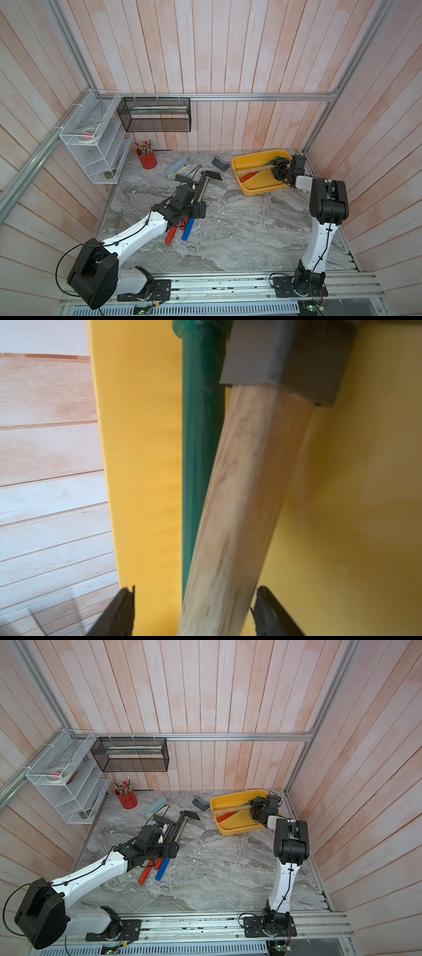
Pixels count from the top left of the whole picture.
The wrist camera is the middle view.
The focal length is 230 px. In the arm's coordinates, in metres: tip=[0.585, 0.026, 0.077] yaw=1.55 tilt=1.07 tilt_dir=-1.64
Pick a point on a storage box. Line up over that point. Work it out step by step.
Storage box: pixel (411, 517)
Spot straight below the gripper: (196, 601)
Offset right in the picture ≈ 0.038 m
Offset up in the picture ≈ 0.046 m
Picture right, in the arm's axes = (cos(yaw), sin(yaw)) = (cos(1.55), sin(1.55)) = (0.021, 1.000)
Picture up, in the arm's axes = (-sin(yaw), cos(yaw)) = (-1.000, 0.021)
Move = offset right × picture right + offset up × picture up = 0.038 × (0.021, 1.000) + 0.046 × (-1.000, 0.021) = (-0.045, 0.039) m
Goal = tip + move = (0.585, 0.026) + (-0.045, 0.039) = (0.540, 0.065) m
Distance to move = √((-0.045)² + 0.039²) = 0.060 m
Lined up before the move (within 0.02 m)? 0.060 ≥ 0.02, so no
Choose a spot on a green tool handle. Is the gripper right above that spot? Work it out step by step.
Green tool handle: pixel (202, 447)
Spot straight below the gripper: (196, 601)
Offset right in the picture ≈ -0.033 m (measured in the arm's xy plane; from this camera angle, the point appears right of the landing spot)
Offset up in the picture ≈ 0.050 m
Picture right, in the arm's axes = (cos(yaw), sin(yaw)) = (cos(1.55), sin(1.55)) = (0.021, 1.000)
Picture up, in the arm's axes = (-sin(yaw), cos(yaw)) = (-1.000, 0.021)
Move = offset right × picture right + offset up × picture up = -0.033 × (0.021, 1.000) + 0.050 × (-1.000, 0.021) = (-0.051, -0.032) m
Goal = tip + move = (0.585, 0.026) + (-0.051, -0.032) = (0.534, -0.006) m
Distance to move = √((-0.051)² + (-0.032)²) = 0.060 m
Lined up (within 0.02 m)? 0.060 ≥ 0.02, so no
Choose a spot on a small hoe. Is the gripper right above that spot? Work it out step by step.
Small hoe: pixel (237, 496)
Spot straight below the gripper: (196, 601)
Offset right in the picture ≈ 0.007 m
Offset up in the picture ≈ 0.048 m
Picture right, in the arm's axes = (cos(yaw), sin(yaw)) = (cos(1.55), sin(1.55)) = (0.021, 1.000)
Picture up, in the arm's axes = (-sin(yaw), cos(yaw)) = (-1.000, 0.021)
Move = offset right × picture right + offset up × picture up = 0.007 × (0.021, 1.000) + 0.048 × (-1.000, 0.021) = (-0.048, 0.008) m
Goal = tip + move = (0.585, 0.026) + (-0.048, 0.008) = (0.537, 0.034) m
Distance to move = √((-0.048)² + 0.008²) = 0.049 m
Lined up (within 0.02 m)? 0.049 ≥ 0.02, so no
